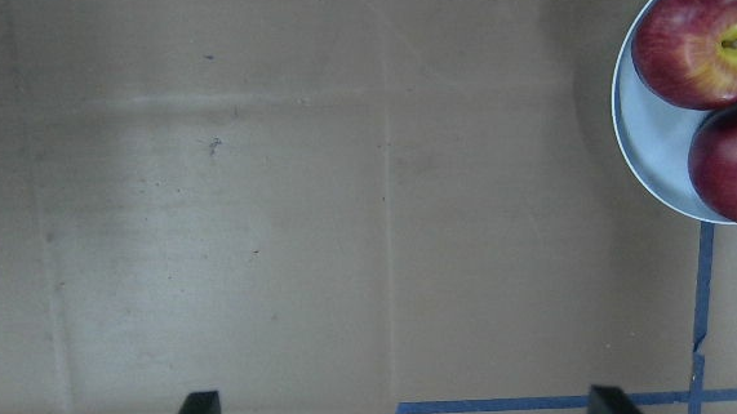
**Question:** In the left-right direction, how far is the apple at [698, 45] from the fingers?
(a) right: 7.3 inches
(b) left: 7.3 inches
**Answer:** a

**Question:** How far ahead of your fingertips is the apple at [698, 45], counting only the way the gripper faces?
(a) 7.7 inches
(b) 15.8 inches
(c) 66.6 inches
(d) 32.4 inches
**Answer:** a

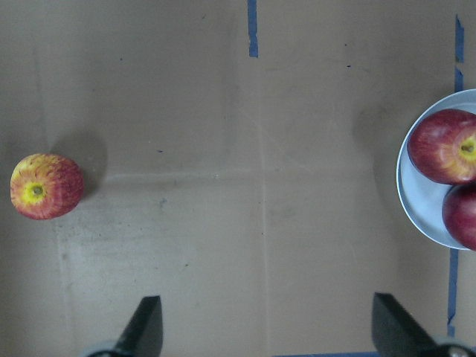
**Question:** In the left-right direction, how far is the apple at [47, 182] from the fingers?
(a) right: 8.1 inches
(b) left: 8.1 inches
**Answer:** b

**Question:** How far ahead of your fingertips is the apple at [47, 182], counting only the way the gripper faces?
(a) 7.5 inches
(b) 19.3 inches
(c) 12.1 inches
**Answer:** a

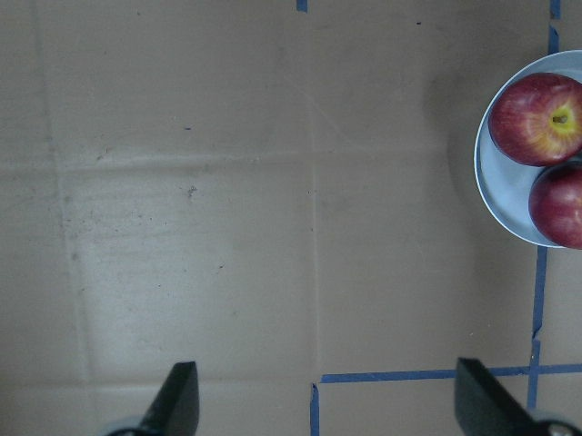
**Question:** In the left-right direction, how far is the apple at [536, 115] from the fingers?
(a) right: 7.3 inches
(b) left: 7.3 inches
**Answer:** a

**Question:** How far ahead of your fingertips is the apple at [536, 115], counting only the way the gripper faces?
(a) 27.4 inches
(b) 14.3 inches
(c) 7.5 inches
**Answer:** c

